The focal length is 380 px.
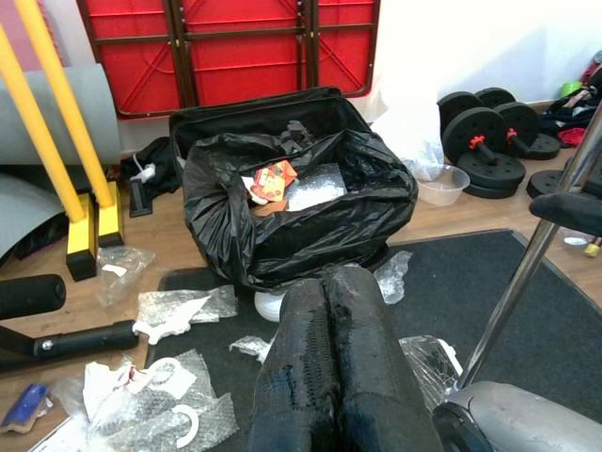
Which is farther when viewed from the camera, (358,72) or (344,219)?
(358,72)

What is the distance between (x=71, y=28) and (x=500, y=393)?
130.1 centimetres

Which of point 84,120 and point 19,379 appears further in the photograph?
point 84,120

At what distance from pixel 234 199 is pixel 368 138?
0.379 metres

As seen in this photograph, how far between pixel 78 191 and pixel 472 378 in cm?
108.7

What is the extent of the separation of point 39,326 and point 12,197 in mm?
344

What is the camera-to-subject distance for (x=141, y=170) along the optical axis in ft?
3.930

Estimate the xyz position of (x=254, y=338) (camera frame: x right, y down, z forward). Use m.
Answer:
(-0.106, 0.224, 0.742)

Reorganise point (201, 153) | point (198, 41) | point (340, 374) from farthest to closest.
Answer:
point (198, 41)
point (201, 153)
point (340, 374)

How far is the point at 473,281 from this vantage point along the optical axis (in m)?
0.911

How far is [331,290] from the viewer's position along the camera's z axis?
3.34 inches

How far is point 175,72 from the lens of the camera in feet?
3.608

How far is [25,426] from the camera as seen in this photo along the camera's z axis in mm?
627

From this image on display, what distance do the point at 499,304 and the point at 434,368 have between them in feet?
0.669

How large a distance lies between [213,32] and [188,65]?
119 mm

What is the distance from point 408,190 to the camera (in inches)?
33.07

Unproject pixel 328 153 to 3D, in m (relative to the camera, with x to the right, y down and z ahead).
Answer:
(0.051, -0.180, 0.975)

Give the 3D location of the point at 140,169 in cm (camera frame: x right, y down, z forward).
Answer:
(-53.6, -17.0, 120.5)

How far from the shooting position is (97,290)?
88.5 cm

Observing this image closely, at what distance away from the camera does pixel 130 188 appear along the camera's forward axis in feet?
3.769

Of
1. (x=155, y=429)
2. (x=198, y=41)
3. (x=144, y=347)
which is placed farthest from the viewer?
(x=198, y=41)

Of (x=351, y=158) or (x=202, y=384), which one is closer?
(x=202, y=384)

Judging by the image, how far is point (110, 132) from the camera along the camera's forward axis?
3.295 ft
